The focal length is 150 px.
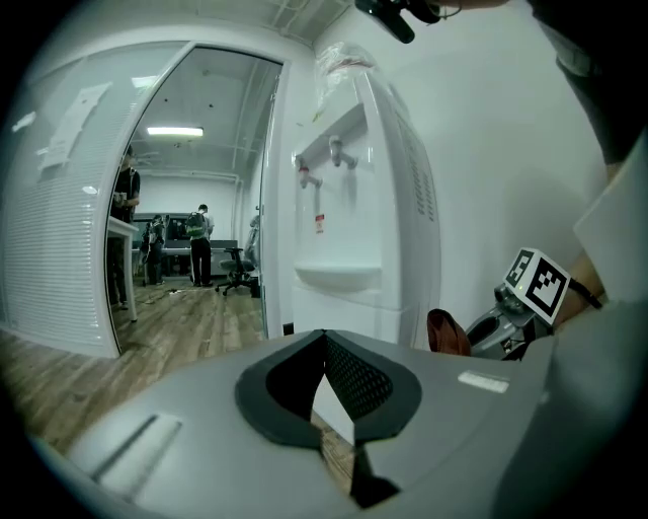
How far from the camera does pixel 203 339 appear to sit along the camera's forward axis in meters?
0.725

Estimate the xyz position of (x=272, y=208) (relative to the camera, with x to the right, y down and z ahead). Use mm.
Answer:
(-287, -274, 800)

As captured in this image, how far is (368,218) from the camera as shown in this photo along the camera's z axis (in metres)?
0.245

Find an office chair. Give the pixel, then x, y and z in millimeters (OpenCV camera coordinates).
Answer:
(238, 271), at (-1271, 194, 2078)

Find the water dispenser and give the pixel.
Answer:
[354, 202]

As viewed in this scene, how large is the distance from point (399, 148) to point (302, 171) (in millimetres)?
209

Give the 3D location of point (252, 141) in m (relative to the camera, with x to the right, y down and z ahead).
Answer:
(-1.560, -2.519, 2.662)

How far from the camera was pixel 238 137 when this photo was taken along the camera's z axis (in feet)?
8.233

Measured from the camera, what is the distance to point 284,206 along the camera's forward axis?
0.792 meters

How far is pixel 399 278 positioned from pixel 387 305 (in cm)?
4.2

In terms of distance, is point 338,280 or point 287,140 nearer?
point 338,280

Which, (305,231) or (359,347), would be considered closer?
(359,347)

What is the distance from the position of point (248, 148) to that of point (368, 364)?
4.114 metres

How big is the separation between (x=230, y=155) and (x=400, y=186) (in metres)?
4.312

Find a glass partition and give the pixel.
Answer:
[61, 202]

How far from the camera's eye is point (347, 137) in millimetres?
267

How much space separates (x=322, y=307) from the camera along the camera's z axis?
301 mm

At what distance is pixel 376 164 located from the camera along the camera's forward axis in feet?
0.656

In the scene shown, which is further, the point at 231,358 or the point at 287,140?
the point at 287,140

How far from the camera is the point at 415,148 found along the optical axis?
0.925 ft
